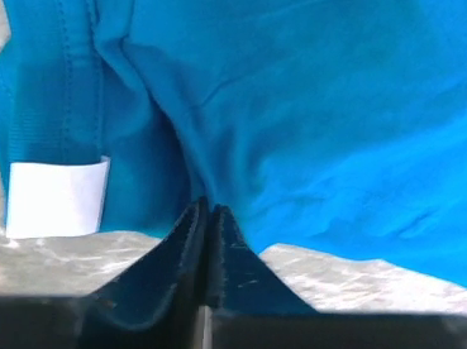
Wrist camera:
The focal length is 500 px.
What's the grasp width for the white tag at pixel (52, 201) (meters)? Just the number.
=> 0.029
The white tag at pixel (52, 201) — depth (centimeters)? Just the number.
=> 15.4
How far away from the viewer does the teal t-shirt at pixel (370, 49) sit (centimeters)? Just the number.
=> 15.9
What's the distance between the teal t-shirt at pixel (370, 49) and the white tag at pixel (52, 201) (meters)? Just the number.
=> 0.112
